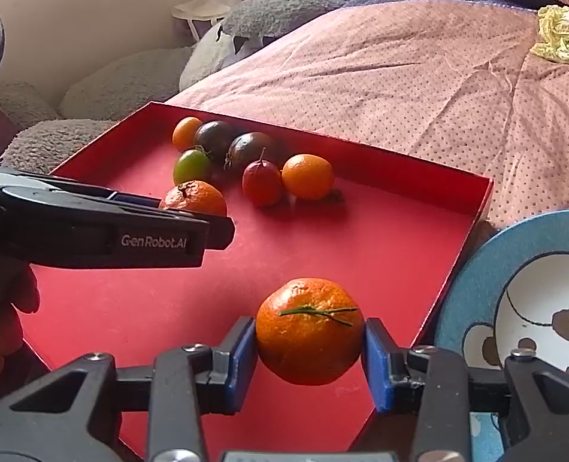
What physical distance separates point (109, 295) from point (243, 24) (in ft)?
2.563

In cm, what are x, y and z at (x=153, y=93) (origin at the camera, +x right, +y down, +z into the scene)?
(-33.5, -34.6, 106.1)

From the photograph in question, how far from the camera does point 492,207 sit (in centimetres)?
28.6

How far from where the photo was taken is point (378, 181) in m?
0.312

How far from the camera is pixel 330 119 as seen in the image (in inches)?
15.41

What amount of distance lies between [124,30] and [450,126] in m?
1.183

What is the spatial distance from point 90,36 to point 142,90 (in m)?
0.308

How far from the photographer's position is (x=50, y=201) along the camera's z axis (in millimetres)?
136

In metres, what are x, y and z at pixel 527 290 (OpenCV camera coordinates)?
(0.139, 0.035, 0.230)

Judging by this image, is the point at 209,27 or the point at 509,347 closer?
the point at 509,347

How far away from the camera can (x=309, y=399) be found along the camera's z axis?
21.4cm

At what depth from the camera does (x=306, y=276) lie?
0.894 ft

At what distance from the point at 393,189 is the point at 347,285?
8.6 cm

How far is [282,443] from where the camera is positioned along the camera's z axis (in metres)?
0.200

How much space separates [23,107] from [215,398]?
1032mm

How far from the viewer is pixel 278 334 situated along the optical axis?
0.129 metres

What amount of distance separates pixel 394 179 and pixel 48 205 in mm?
232

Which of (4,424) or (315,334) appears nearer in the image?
(4,424)

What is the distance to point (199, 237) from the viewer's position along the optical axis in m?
0.186

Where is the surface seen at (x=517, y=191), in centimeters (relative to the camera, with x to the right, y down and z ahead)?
(16.3, -2.8, 28.5)

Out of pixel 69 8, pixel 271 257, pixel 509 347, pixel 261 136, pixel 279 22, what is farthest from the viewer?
pixel 69 8

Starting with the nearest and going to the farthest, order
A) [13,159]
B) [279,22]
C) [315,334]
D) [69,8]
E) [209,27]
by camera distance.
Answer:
[315,334], [13,159], [279,22], [69,8], [209,27]

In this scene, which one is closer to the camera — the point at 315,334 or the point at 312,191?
the point at 315,334
